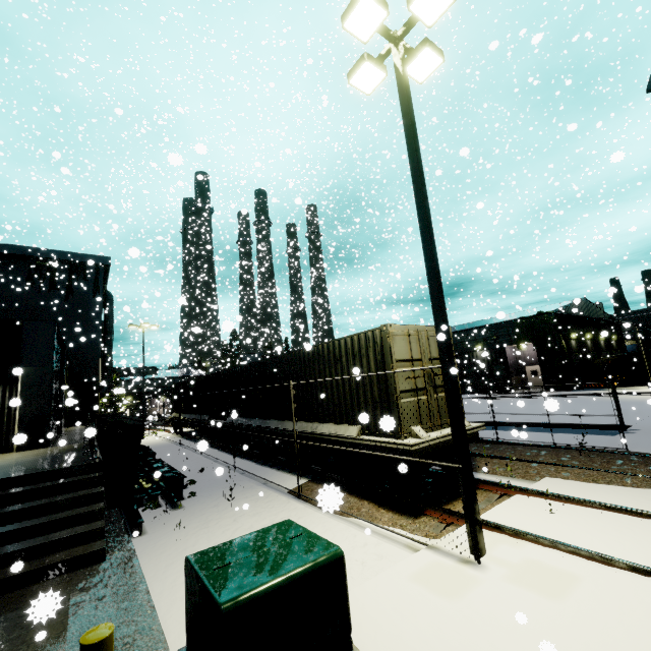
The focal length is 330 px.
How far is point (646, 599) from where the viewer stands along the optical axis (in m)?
3.82

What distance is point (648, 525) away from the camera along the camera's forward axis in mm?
5492

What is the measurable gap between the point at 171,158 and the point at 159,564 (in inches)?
272

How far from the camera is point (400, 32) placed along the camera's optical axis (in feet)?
21.8

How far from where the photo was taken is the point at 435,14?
20.7 feet

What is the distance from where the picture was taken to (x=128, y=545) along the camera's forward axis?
6.81 metres

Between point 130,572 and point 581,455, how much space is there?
11.7 m

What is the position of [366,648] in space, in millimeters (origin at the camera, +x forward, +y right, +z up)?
(3494, 442, -3467)

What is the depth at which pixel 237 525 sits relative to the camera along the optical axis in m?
7.50

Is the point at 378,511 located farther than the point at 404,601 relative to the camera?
Yes

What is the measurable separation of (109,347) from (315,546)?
42085 mm

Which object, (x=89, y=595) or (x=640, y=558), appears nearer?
(x=640, y=558)

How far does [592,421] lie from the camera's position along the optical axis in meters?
15.1

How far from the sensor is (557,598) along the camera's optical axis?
3.98m

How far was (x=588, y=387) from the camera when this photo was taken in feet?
115

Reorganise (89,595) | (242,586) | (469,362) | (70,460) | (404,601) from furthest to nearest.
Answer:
(469,362) > (70,460) > (89,595) > (404,601) > (242,586)

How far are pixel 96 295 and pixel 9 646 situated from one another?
2937cm

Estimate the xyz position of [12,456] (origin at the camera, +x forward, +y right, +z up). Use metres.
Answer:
(11.09, -10.65, -4.45)

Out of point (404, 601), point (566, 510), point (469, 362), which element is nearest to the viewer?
point (404, 601)

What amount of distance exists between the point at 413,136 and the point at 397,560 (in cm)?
762

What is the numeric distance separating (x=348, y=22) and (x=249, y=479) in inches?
500

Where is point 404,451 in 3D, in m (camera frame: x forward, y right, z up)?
(7.11, 1.72, -2.75)

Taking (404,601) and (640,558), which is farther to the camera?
(640,558)
